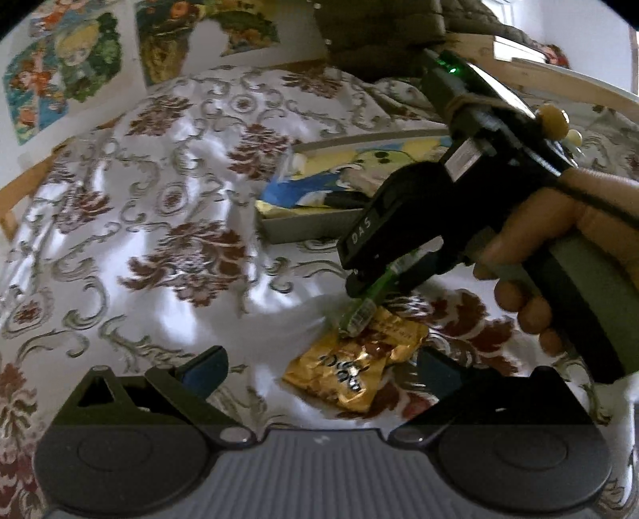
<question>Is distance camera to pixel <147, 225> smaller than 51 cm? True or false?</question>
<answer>true</answer>
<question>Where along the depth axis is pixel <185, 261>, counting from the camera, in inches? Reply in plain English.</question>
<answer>The estimated depth of pixel <185, 261> from the camera is 11.5 in.</answer>
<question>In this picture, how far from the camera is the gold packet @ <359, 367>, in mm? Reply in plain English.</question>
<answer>Looking through the camera, the gold packet @ <359, 367> is about 193 mm away.</answer>
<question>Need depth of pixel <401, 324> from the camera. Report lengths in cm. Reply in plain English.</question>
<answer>In this image, the depth of pixel <401, 324> is roughly 22.0 cm.</answer>
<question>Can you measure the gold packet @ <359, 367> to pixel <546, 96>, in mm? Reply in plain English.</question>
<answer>Taking depth into account, the gold packet @ <359, 367> and pixel <546, 96> are 678 mm apart.</answer>
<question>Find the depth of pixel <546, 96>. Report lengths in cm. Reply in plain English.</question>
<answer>The camera sees pixel <546, 96> at a depth of 41.1 cm.</answer>
